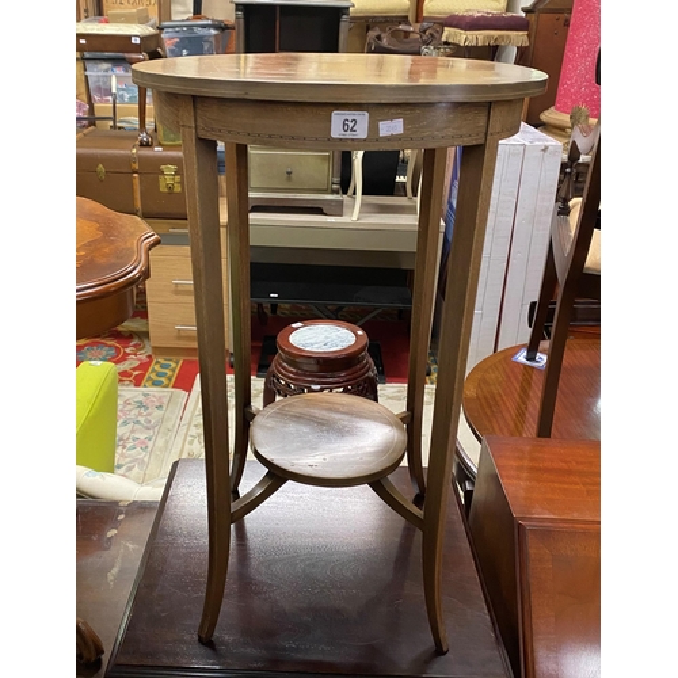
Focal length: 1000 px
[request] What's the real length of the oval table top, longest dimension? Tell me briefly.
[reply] I'd guess 47.1 cm.
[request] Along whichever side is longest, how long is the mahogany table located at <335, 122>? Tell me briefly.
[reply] 68.0 cm, roughly.
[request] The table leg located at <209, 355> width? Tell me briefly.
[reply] I'd put it at 3.0 cm.
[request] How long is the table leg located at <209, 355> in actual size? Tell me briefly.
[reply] 65.4 cm, roughly.
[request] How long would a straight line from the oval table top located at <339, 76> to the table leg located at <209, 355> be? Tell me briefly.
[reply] They're about 36.7 cm apart.
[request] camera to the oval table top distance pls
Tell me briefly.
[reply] Its depth is about 114.0 cm.
